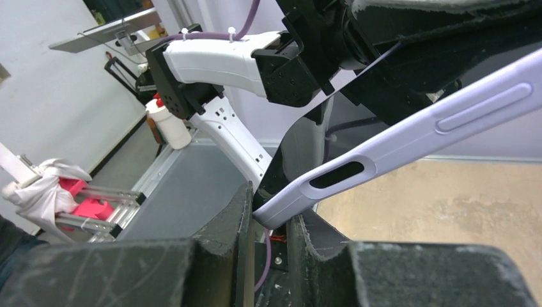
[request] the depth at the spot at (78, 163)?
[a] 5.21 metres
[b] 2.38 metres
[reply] b
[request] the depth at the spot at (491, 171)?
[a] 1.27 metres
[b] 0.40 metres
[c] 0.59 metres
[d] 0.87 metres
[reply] c
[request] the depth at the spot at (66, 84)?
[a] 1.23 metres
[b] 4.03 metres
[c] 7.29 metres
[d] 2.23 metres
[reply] d
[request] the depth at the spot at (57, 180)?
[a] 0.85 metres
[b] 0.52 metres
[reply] a
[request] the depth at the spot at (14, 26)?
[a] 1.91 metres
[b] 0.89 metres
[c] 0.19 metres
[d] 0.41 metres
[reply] a
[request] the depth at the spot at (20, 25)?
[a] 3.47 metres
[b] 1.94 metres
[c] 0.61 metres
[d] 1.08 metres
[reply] b
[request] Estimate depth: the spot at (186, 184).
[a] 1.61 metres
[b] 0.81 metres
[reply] b
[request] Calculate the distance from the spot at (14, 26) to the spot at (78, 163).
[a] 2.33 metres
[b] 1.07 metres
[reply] b
